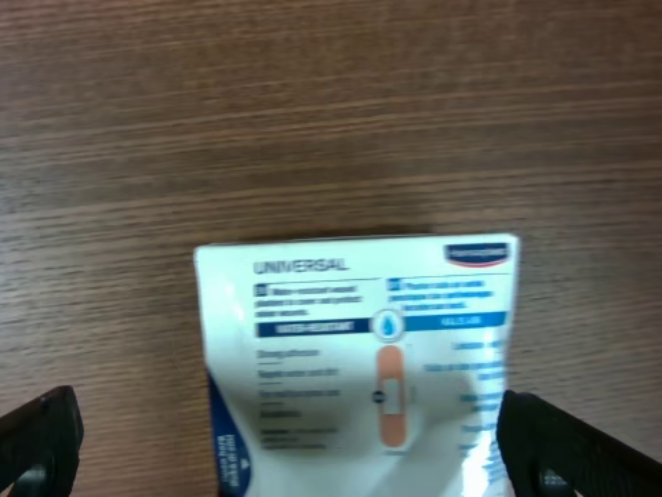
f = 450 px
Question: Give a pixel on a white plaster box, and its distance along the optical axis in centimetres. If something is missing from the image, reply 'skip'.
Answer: (360, 351), 10.9 cm

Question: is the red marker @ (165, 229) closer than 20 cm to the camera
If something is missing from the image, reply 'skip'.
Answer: skip

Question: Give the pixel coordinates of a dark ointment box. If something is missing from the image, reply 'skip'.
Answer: skip

